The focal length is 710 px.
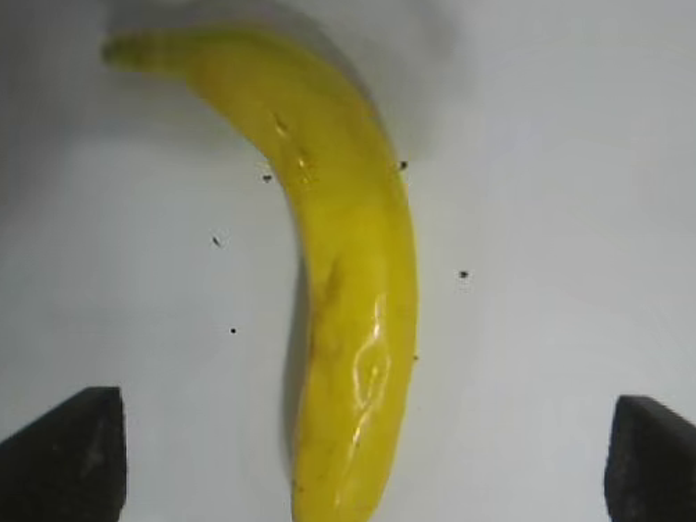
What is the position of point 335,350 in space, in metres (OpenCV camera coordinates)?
(-0.004, 0.029, 0.228)

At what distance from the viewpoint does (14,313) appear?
10.69 inches

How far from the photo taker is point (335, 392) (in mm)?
229

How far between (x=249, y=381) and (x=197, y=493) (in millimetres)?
49

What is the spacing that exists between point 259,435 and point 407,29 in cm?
15.8

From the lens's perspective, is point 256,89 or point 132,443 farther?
point 132,443

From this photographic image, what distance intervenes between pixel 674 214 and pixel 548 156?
1.92 inches

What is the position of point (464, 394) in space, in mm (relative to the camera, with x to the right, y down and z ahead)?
(43, 49, 262)

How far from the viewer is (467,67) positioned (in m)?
0.249

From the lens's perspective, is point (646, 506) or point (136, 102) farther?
point (136, 102)

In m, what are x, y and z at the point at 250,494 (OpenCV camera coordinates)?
(-0.037, 0.089, 0.273)

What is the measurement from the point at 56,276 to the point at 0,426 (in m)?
0.063

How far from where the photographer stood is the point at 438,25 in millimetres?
248

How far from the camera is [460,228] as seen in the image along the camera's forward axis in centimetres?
25.5

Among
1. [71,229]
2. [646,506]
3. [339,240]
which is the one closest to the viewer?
[646,506]

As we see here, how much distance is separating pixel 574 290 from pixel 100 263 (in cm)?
17.3

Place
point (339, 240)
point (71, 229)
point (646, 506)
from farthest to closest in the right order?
point (71, 229)
point (339, 240)
point (646, 506)

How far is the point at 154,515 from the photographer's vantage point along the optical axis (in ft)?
0.910

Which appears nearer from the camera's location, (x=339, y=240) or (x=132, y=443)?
(x=339, y=240)

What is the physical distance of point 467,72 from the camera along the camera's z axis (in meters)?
0.249

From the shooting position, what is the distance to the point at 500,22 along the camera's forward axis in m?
0.247

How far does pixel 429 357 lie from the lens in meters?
0.261

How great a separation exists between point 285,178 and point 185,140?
52mm
